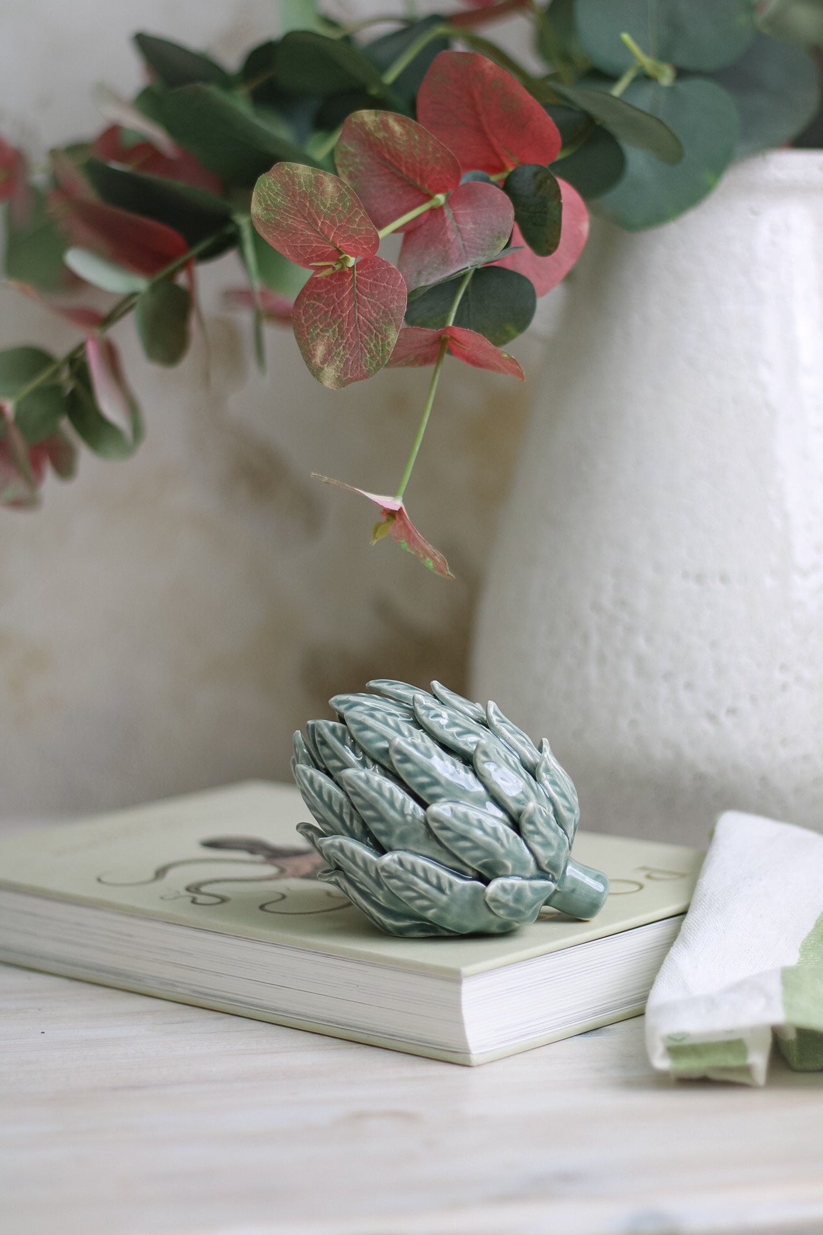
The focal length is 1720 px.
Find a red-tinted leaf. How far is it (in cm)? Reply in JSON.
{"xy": [398, 529], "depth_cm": 58.2}
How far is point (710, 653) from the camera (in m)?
0.73
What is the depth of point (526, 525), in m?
0.79
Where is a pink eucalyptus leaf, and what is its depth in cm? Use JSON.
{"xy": [485, 115], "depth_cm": 62.4}
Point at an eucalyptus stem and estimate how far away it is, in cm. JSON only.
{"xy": [432, 388], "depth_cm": 59.3}
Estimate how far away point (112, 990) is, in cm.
62.8
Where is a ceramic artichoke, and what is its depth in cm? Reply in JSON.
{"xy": [440, 814], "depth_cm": 55.4}
